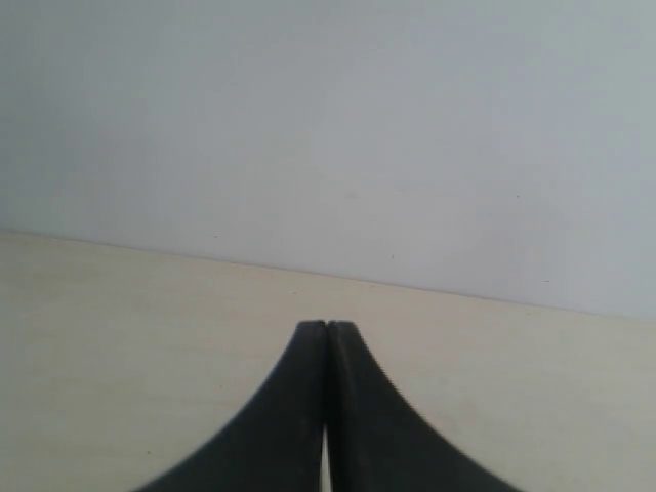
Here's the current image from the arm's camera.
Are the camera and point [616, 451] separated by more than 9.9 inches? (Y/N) Y
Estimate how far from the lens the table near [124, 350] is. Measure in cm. I'd estimate 47.9 centimeters.
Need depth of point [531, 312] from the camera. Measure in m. I'd estimate 0.753 meters.
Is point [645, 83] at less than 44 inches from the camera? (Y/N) Y
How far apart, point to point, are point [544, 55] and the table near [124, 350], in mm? 591 millimeters or so.
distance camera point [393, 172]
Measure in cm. It's about 67.8 centimeters away.
